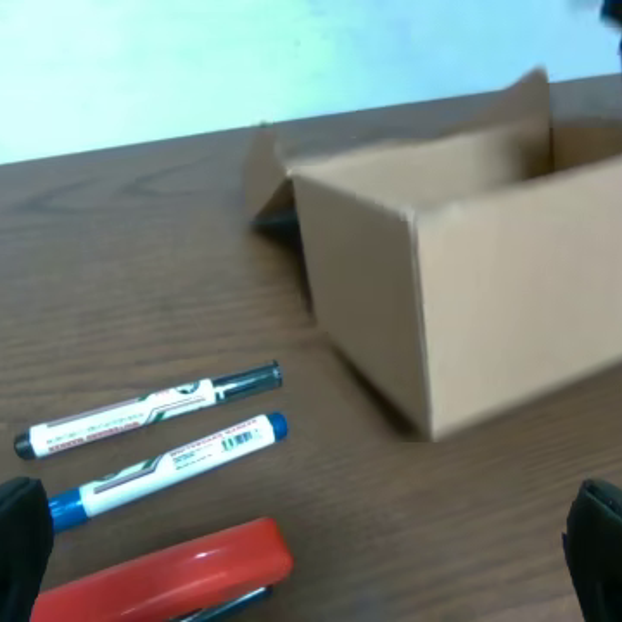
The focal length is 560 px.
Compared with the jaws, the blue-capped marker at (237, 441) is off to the left.
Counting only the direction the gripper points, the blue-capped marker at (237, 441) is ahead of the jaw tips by 14.9 cm.
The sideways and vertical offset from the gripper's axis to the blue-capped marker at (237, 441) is 3.2 cm left and 10.6 cm down.
